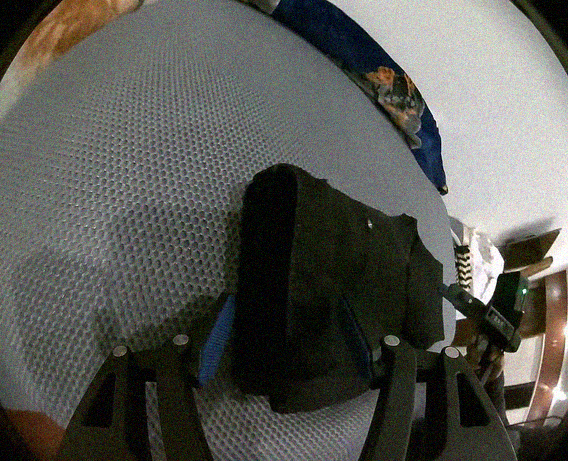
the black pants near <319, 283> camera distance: 11.7 cm.
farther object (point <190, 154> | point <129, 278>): Point <190, 154>.
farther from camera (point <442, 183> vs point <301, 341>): Point <442, 183>.
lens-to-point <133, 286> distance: 9.2 cm.
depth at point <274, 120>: 18.9 cm.
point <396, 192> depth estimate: 35.6 cm.
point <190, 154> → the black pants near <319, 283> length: 11.7 cm.
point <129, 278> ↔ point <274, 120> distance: 18.1 cm.
